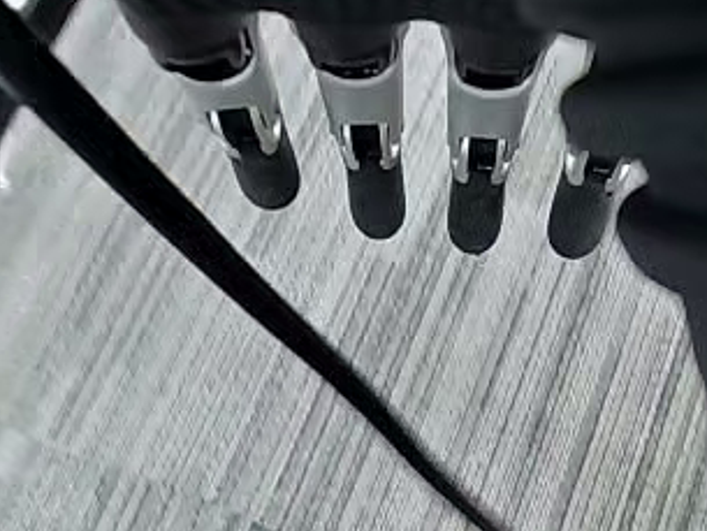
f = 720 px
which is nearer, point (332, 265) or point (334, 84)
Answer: point (334, 84)
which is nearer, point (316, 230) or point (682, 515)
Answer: point (682, 515)
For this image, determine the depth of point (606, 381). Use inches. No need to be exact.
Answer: 23
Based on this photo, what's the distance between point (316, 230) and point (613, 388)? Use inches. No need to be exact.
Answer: 11
